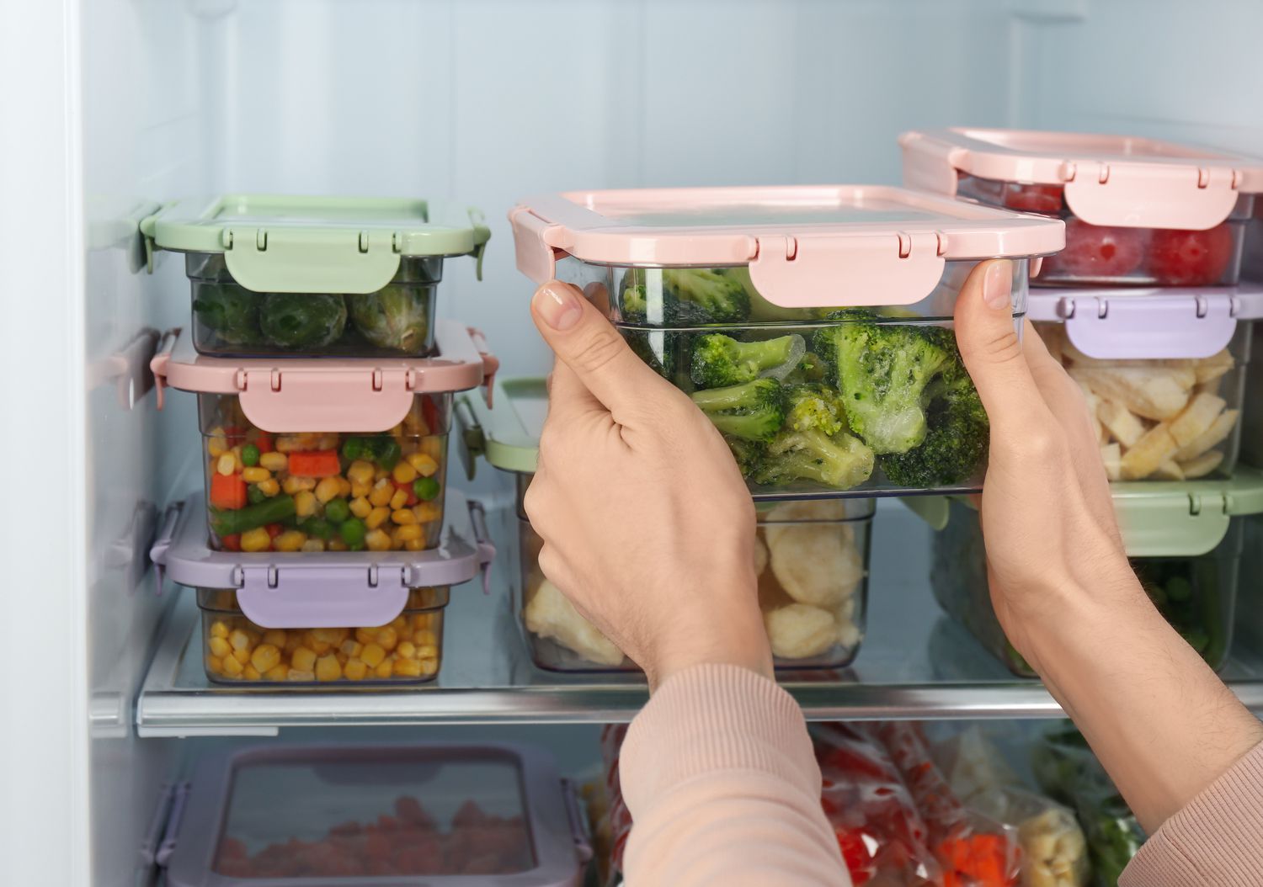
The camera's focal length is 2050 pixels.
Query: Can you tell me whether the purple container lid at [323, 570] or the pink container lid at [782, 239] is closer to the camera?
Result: The pink container lid.
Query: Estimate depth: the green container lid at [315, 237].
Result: Approx. 81.9 cm.
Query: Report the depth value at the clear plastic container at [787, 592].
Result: Approx. 87.9 cm.
